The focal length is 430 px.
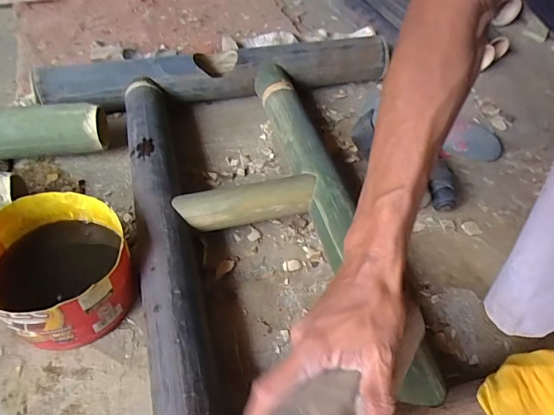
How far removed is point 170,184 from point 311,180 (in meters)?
0.183

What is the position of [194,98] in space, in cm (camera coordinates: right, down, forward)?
(-14.1, -18.8, 73.8)

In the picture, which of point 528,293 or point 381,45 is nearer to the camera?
point 528,293

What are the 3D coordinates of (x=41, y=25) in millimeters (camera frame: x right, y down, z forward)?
(-512, -397, 933)

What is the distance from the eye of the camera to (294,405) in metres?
0.268

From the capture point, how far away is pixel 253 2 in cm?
100.9

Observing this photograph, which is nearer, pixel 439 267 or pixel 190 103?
pixel 439 267

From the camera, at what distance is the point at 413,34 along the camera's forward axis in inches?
12.38

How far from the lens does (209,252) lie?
0.557 metres

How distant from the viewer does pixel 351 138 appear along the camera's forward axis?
72.3cm

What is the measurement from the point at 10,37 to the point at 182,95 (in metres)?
0.471

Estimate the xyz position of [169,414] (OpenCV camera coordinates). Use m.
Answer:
(-0.095, 0.183, 0.379)

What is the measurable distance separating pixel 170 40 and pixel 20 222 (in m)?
0.551

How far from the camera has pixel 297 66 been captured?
742 mm

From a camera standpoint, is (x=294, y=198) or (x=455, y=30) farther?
(x=294, y=198)

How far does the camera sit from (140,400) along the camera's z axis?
17.64 inches

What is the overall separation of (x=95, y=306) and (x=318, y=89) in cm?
54.3

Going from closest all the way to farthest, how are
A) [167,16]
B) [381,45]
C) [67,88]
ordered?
1. [67,88]
2. [381,45]
3. [167,16]

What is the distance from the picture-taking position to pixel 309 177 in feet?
1.866

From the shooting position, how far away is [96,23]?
0.943 m

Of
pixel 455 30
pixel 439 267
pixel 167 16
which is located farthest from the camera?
pixel 167 16

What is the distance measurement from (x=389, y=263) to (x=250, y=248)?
0.298 metres

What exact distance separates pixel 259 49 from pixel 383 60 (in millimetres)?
226
